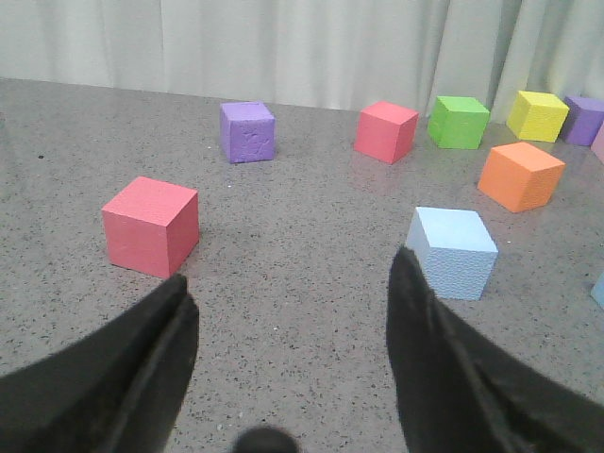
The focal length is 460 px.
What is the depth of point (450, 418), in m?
0.084
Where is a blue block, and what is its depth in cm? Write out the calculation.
Location: (454, 247)
Edges: (447, 297), (454, 209)
Size in the image = sqrt((454 - 447)**2 + (297 - 209)**2) = 88 px
Physical size ~ 8.2 cm
Depth = focal length * physical size / size in the image = 460 * 8.2 / 88 = 42.9 cm
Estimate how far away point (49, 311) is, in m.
0.374
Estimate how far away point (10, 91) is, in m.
0.731
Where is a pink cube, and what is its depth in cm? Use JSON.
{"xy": [152, 219], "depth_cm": 38.7}
